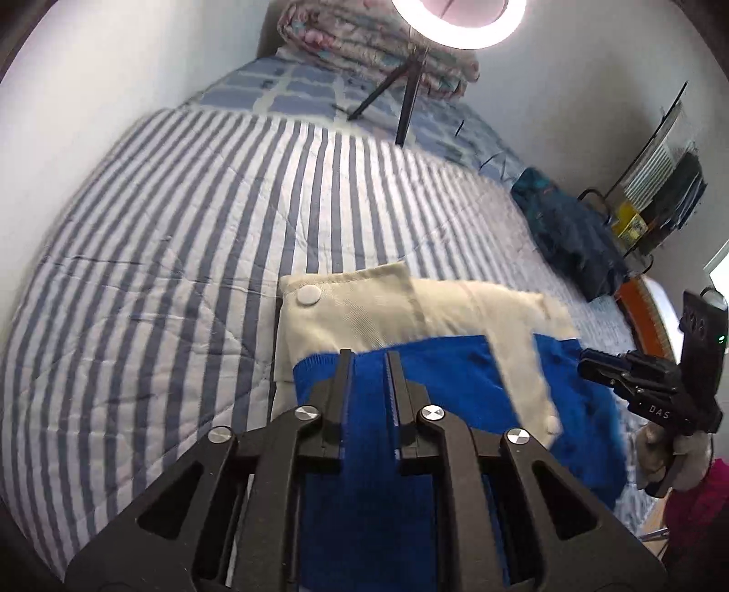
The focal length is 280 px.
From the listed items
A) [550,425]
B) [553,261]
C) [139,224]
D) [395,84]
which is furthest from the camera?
[395,84]

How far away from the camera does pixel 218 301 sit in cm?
18.2

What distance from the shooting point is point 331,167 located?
33.2 cm

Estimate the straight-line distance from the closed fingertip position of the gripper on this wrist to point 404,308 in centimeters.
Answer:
4.8

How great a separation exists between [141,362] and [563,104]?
7.223ft

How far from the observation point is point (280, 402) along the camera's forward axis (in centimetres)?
15.3

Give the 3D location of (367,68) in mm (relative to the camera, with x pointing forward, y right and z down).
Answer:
(801, 9, -807)

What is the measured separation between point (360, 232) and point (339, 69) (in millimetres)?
901

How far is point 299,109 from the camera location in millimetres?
443

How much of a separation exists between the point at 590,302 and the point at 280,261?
546mm

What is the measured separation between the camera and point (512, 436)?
0.207ft

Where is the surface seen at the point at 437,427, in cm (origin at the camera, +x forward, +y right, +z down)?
(7.1, 2.1, 4.0)

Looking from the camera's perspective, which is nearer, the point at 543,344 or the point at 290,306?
the point at 290,306

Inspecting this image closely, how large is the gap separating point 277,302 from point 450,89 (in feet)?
3.770

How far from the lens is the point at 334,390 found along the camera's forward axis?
0.090 m

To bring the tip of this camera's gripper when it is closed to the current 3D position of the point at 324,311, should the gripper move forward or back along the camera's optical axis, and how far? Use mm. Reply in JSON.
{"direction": "forward", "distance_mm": 27}

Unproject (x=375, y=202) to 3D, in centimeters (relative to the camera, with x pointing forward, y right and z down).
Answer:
(31.8, 1.1, -9.9)

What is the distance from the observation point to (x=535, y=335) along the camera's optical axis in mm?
197

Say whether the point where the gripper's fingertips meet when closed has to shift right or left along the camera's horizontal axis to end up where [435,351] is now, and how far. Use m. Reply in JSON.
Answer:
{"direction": "right", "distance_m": 0.041}

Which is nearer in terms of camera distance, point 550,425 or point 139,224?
point 550,425

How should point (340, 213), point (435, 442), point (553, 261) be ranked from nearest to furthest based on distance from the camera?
point (435, 442) < point (340, 213) < point (553, 261)

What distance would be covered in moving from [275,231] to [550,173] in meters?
2.233

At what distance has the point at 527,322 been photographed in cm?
20.2

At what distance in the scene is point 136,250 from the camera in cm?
17.2

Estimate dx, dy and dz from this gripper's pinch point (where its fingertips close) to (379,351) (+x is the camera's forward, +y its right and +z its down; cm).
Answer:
(2.2, 0.8, 0.1)

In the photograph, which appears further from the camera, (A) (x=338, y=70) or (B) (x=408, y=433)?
(A) (x=338, y=70)

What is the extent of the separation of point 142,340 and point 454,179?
494 mm
